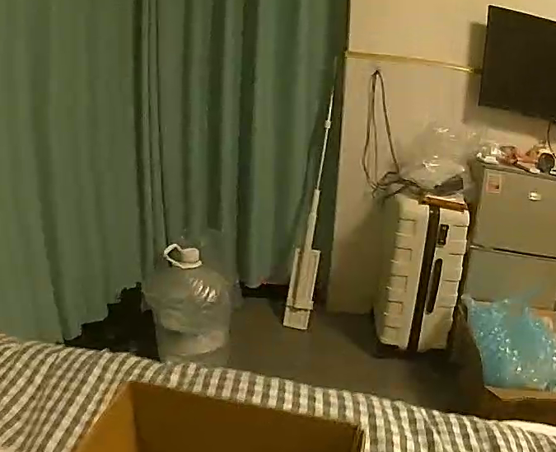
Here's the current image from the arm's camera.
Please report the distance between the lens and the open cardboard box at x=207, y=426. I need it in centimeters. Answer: Estimated at 42.5 cm.
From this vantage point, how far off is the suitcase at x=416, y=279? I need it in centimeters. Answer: The camera is 176.5 cm from the suitcase at x=416, y=279.
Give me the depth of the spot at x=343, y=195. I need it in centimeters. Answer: 215.3 cm or so.
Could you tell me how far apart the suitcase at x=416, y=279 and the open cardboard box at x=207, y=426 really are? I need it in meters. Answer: Estimated: 1.451 m.
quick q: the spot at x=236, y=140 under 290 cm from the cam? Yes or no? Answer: yes
